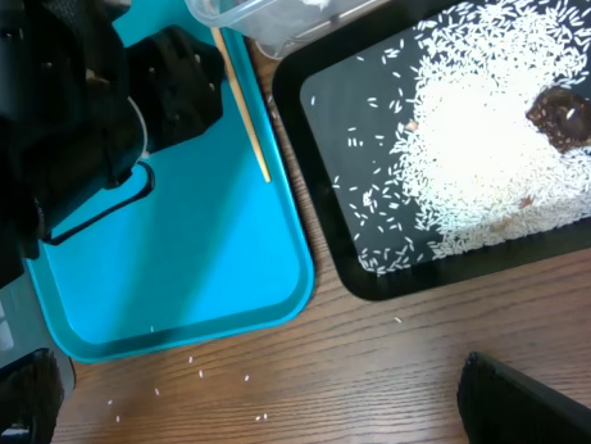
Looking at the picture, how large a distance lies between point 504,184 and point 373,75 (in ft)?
0.395

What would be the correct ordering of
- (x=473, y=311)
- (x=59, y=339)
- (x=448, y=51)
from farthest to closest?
(x=59, y=339), (x=473, y=311), (x=448, y=51)

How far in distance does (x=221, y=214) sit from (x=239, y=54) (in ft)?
0.443

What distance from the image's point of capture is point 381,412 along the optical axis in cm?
35.1

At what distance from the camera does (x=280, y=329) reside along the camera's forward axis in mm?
366

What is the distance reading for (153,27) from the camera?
1.182 feet

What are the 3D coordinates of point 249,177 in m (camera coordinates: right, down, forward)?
(-0.040, -0.038, 0.353)

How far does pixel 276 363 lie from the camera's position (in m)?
0.372

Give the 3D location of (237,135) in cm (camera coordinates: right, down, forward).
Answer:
(-5.0, -7.4, 35.1)

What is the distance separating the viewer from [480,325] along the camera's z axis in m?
0.321

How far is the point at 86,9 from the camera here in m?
0.169

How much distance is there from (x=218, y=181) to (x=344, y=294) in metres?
0.144

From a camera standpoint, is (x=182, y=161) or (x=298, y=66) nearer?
(x=298, y=66)

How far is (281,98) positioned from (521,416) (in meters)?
0.285

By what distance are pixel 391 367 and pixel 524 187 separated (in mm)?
168

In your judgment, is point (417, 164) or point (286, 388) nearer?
point (417, 164)

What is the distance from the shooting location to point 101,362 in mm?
430

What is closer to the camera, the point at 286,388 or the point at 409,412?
the point at 409,412

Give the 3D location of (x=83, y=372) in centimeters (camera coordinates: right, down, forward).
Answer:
(-23.4, 16.7, 43.9)

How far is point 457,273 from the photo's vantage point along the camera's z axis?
0.305 m

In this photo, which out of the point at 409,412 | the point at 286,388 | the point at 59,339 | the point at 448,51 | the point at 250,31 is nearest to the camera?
the point at 250,31

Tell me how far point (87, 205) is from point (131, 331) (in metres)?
0.135

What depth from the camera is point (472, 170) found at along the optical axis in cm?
30.5
